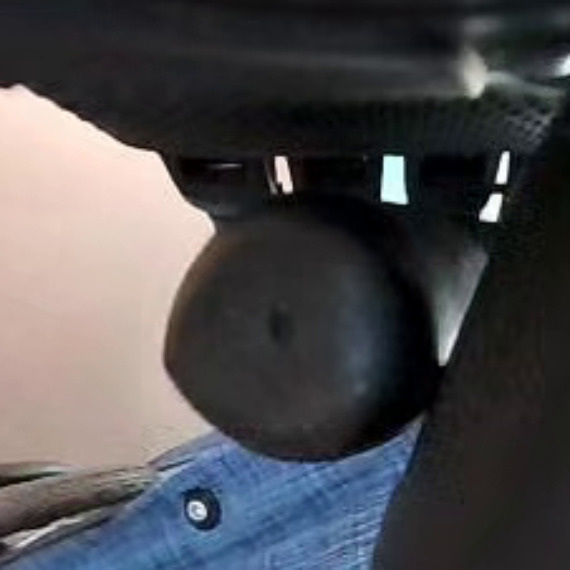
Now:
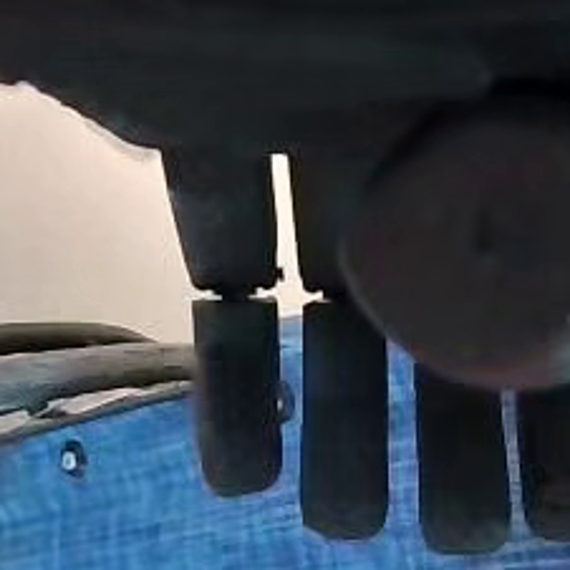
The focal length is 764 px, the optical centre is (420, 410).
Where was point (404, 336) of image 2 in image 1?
on the gripper
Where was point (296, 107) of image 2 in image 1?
on the gripper
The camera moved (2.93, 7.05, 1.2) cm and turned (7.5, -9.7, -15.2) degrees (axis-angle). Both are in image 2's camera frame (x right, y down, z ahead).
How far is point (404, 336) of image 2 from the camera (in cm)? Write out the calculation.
Match in image 1: it moves with the camera, so can't triangulate
Depth by eye ≈ 7.5 cm
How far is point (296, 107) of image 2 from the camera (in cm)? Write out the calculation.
Match in image 1: it moves with the camera, so can't triangulate
Depth by eye ≈ 6.8 cm
